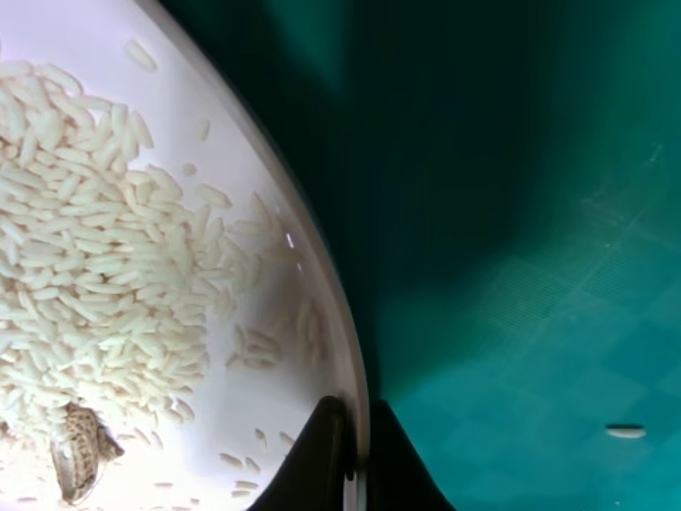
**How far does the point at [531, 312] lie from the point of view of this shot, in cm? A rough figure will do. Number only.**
8

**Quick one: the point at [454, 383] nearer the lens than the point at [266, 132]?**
Nope

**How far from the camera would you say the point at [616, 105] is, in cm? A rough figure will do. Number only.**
6

